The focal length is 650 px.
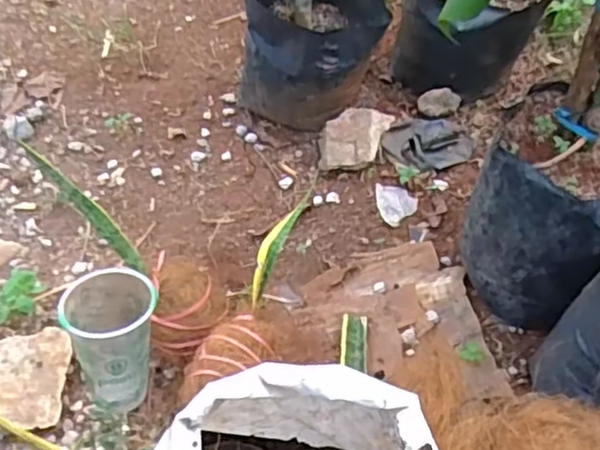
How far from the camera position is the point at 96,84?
1.043m

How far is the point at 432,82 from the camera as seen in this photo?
3.314 ft

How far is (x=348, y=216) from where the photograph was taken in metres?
0.898

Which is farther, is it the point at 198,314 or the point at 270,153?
the point at 270,153

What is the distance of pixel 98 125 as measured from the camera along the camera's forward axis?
3.253 ft

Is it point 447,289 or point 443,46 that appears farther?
point 443,46

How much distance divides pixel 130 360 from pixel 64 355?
0.387ft

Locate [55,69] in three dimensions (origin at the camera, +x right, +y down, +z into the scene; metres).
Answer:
(-0.401, -0.255, 1.056)

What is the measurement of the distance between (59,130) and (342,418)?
651 mm

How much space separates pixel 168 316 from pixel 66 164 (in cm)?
35.5

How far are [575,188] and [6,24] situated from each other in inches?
37.70

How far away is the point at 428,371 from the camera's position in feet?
2.094

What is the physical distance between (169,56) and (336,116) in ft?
1.083

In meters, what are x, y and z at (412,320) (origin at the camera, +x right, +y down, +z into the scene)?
(0.135, 0.114, 0.776)

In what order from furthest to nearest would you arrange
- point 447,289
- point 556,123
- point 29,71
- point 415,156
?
point 29,71 > point 415,156 > point 447,289 > point 556,123

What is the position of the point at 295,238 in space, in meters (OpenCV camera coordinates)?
(-0.006, 0.019, 0.876)

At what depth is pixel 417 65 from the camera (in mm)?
1013

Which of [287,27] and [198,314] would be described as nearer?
[198,314]

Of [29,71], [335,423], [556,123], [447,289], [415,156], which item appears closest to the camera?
[335,423]

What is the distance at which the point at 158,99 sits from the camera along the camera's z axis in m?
1.037

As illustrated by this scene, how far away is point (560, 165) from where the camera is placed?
68.4cm

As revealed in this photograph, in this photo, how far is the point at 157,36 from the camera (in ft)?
3.702

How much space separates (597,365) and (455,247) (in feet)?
0.870
